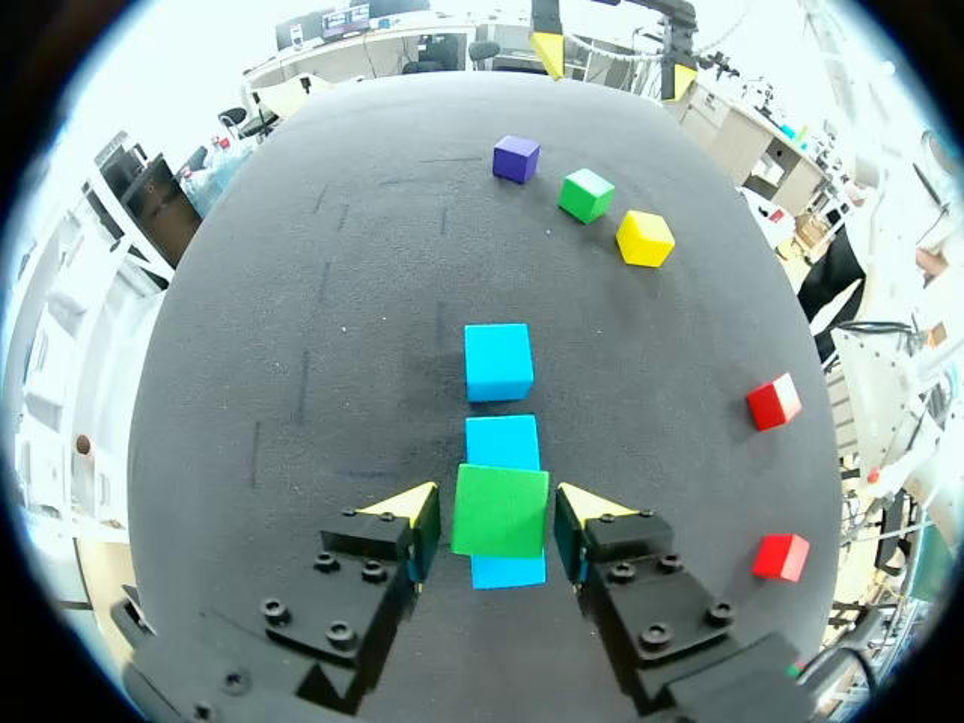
Horizontally speaking, does the yellow cube at x=643, y=237 need to move left or right to be in the middle of the image? Left.
With the green cube at x=500, y=503 as the destination, does the blue cube at x=500, y=375 travel closer to the camera or farther from the camera? Closer.
From what you can see, is the blue cube at x=500, y=375 too wide to fit between fingers opened to 5 cm? Write 1 for yes and 0 for no. 0
The yellow cube at x=643, y=237 is the target. Does the green cube at x=500, y=503 need to go farther from the camera or closer to it to reach it? Answer with one word. Farther.
From the green cube at x=500, y=503, is the blue cube at x=500, y=375 down or up in the frame? Up.
To get the yellow cube at x=643, y=237 onto the blue cube at x=500, y=375, is the required image direction down or up? Down.
